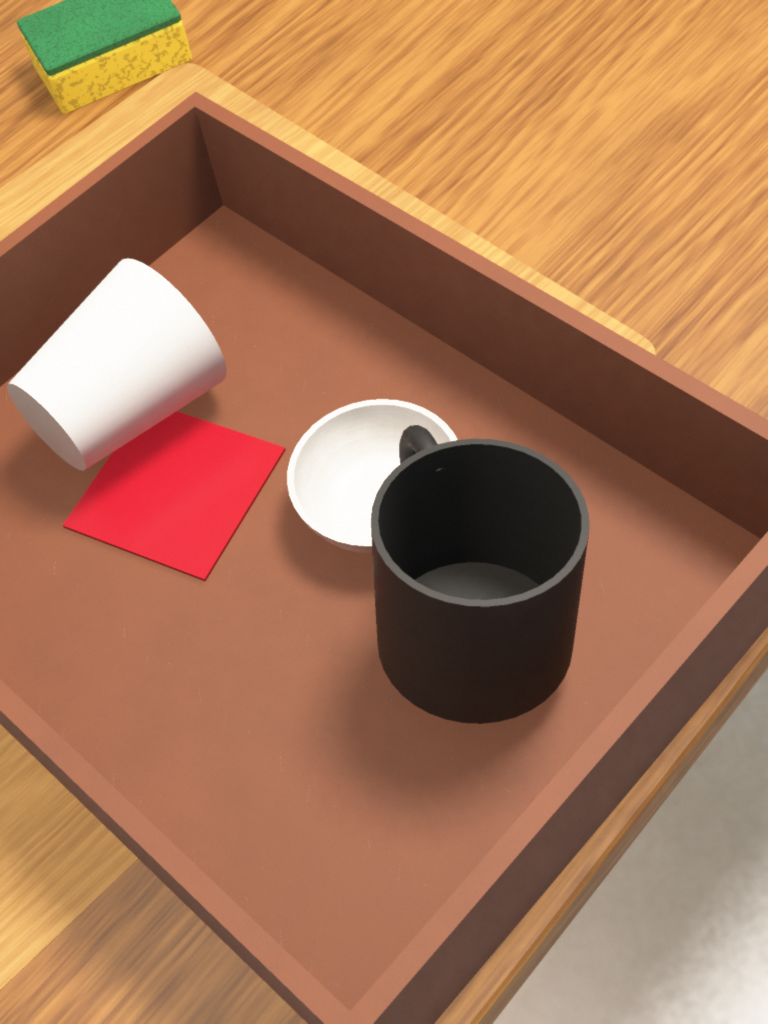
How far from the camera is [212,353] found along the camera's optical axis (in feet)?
2.165

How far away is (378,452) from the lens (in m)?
0.665

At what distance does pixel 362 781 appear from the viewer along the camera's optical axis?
580 millimetres

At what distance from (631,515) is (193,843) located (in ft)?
0.818

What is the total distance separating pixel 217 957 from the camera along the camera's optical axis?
0.549 metres

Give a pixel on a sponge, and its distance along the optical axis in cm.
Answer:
[102,46], 82.4 cm

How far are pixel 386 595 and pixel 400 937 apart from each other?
0.453ft

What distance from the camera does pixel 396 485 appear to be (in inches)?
21.50

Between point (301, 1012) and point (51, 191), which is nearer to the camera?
point (301, 1012)

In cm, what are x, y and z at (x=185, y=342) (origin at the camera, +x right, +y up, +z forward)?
(-9.5, 8.1, 65.0)

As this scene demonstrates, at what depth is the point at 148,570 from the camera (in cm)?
65.1

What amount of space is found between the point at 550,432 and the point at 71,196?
27.3 cm

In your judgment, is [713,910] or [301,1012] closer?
[301,1012]

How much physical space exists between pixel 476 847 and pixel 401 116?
1.489 ft

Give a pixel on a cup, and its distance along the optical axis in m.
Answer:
(117,366), 0.639 m

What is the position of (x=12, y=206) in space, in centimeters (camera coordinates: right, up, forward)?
(-22.1, 18.2, 80.7)

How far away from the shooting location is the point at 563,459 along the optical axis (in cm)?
65.9

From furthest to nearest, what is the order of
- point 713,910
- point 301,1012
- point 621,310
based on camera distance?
point 713,910
point 621,310
point 301,1012

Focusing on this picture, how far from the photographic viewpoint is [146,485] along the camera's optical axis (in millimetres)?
676
